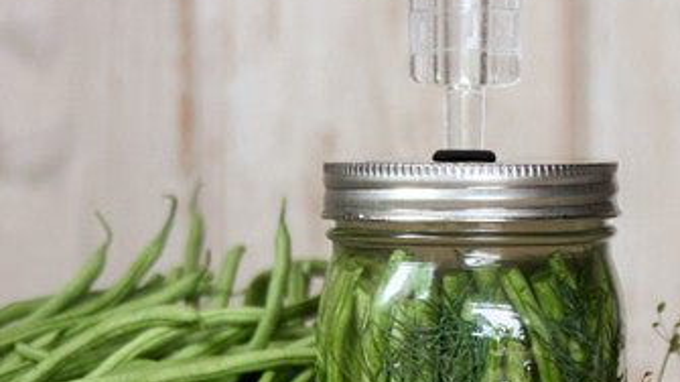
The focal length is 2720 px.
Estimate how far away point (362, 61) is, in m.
1.062
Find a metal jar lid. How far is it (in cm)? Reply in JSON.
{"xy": [469, 192], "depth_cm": 80.2}
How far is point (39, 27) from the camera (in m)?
1.052
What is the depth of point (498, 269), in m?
0.808
